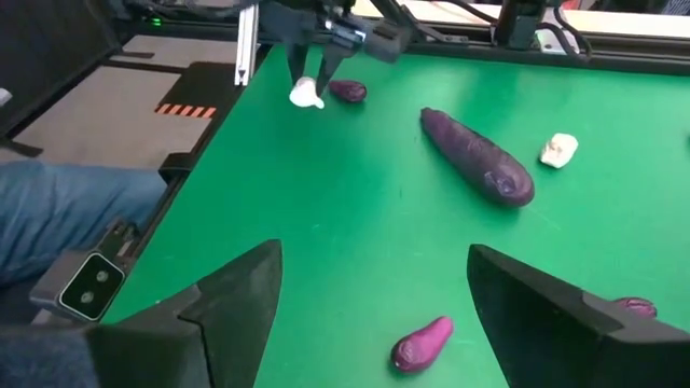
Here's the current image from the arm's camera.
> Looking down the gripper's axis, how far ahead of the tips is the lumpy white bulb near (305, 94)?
29.9 cm.
